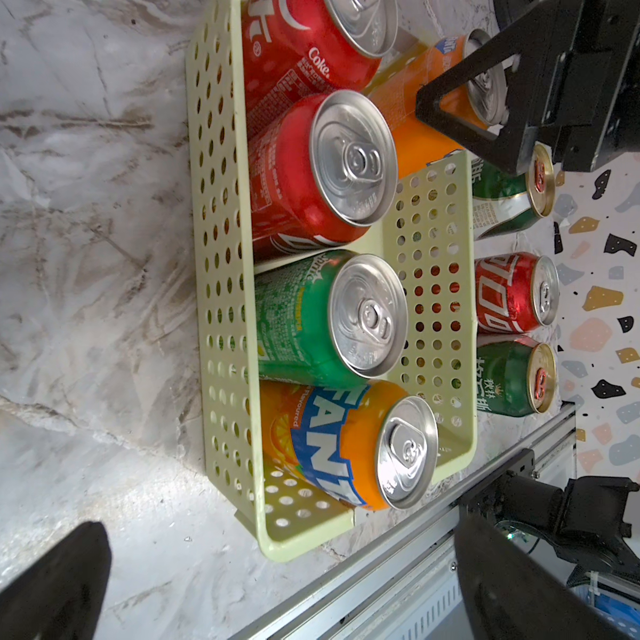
Project the fingertip-to-red cola can at (324,156) vector onto the approach axis: how long is it?
A: 10.5 centimeters
B: 14.9 centimeters
A
how far do my fingers have to go to hit the green-and-white can at (512,201), each way
A: left: 18.0 centimeters, then down: 4.8 centimeters, then forward: 23.0 centimeters
B: left: 18.0 centimeters, then up: 4.8 centimeters, then forward: 23.0 centimeters
C: right: 18.0 centimeters, then down: 4.8 centimeters, then forward: 23.0 centimeters
D: right: 18.0 centimeters, then up: 4.8 centimeters, then forward: 23.0 centimeters
D
Is the red cola can at (324,156) on the left or right of the gripper as seen in the photo?
A: right
B: left
A
Would a 10 centimeters advance of the TCP along its approach vector fall short of the orange can at (356,441)?
A: Yes
B: No
B
Which side would I find the orange can at (356,441) on relative to my fingers, left or right?
A: right
B: left
A
